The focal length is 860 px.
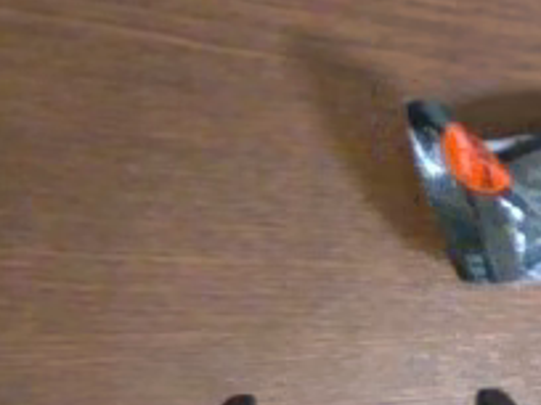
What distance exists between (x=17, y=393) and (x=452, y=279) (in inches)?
4.53

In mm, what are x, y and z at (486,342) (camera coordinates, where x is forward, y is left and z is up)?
(245, -62, -40)

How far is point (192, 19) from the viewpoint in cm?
21.8

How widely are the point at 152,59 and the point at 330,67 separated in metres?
0.047

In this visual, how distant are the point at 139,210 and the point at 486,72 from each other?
0.106 m

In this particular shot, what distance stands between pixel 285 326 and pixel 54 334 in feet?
0.184

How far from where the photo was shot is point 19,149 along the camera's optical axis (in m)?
0.207

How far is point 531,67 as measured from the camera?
0.248m

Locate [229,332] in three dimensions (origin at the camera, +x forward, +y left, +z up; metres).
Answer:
(0.222, 0.009, -0.032)

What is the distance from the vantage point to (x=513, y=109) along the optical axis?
9.70 inches

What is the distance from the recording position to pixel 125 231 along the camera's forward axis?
21.4cm

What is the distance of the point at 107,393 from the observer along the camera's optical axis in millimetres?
214

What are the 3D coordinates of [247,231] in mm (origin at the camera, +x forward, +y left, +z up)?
(223, 5, -7)

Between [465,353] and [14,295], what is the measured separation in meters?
0.120

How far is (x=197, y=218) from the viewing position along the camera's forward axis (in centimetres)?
22.0

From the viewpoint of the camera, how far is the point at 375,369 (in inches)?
9.22

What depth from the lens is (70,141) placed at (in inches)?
8.27

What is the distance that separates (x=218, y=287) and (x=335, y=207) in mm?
37
